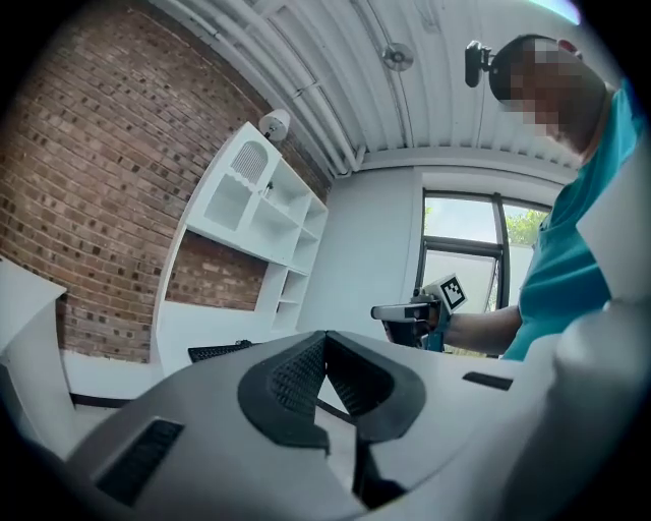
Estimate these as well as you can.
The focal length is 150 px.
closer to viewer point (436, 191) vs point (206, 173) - point (206, 173)
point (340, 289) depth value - 1.50 meters
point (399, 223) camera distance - 1.39 meters
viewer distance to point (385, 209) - 1.51 meters
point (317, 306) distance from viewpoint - 1.56 meters
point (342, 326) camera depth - 1.38 meters
